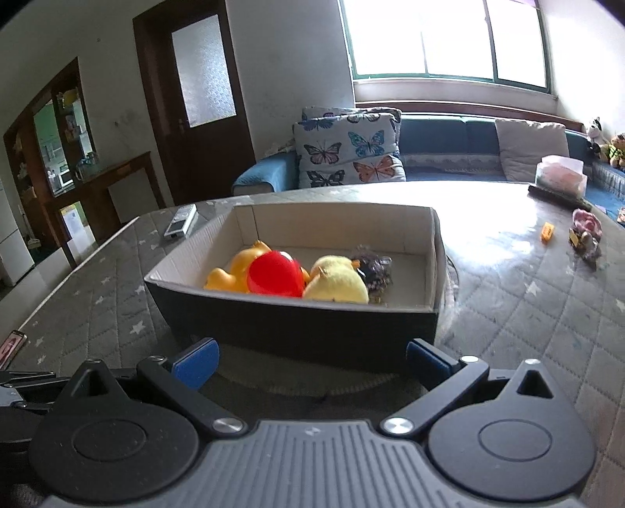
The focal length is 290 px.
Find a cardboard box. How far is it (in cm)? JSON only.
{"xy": [346, 335], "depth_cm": 20.8}
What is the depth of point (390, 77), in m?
2.11
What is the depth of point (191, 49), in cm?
181.9
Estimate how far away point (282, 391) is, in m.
0.22
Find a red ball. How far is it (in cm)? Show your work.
Position in the image: (274, 272)
Endpoints: (247, 270), (302, 275)
Span in the image = √((302 - 247)² + (275 - 270)²) = 55 px
Real span ≈ 5.1 cm
Depth = focal length × real span / span in the image = 290 × 5.1 / 55 = 26.9 cm
